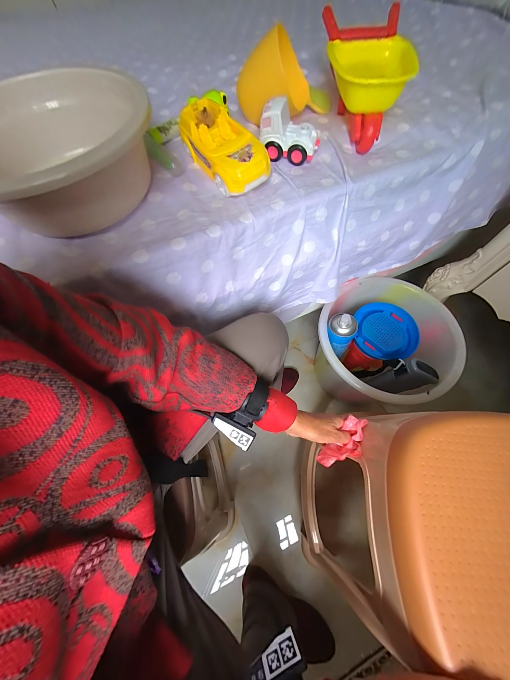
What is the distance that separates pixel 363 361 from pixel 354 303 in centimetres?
16.5

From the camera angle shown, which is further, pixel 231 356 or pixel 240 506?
pixel 240 506

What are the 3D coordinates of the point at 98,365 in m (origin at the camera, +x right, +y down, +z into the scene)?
(-0.142, 0.023, 0.205)

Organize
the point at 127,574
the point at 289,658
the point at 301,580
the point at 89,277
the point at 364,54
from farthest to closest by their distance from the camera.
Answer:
the point at 301,580, the point at 364,54, the point at 89,277, the point at 289,658, the point at 127,574

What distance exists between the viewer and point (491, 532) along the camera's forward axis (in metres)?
0.228

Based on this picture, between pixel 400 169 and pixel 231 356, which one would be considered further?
pixel 400 169

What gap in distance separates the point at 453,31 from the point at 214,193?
0.658 meters

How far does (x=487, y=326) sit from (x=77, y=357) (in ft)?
3.619

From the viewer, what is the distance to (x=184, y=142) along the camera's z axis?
1.249 feet

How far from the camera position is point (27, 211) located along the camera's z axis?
0.262 m

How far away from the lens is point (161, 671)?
0.225 meters

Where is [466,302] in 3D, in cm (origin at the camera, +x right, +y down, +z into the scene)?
(76.0, -13.4, 81.3)

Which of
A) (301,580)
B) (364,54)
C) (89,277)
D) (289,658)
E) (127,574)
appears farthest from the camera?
(301,580)

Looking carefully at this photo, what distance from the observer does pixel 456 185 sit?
42.5cm

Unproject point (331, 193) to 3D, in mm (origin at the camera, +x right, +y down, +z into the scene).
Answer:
(125, -237, 366)

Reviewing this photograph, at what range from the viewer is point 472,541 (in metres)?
0.226

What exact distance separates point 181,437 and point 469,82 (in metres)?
0.821

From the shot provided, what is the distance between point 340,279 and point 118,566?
1.839ft

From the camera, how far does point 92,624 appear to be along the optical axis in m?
0.174

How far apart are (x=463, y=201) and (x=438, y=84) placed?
0.215m

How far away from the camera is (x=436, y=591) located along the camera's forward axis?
0.686 ft

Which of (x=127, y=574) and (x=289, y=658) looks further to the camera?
(x=289, y=658)

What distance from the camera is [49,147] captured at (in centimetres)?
41.5
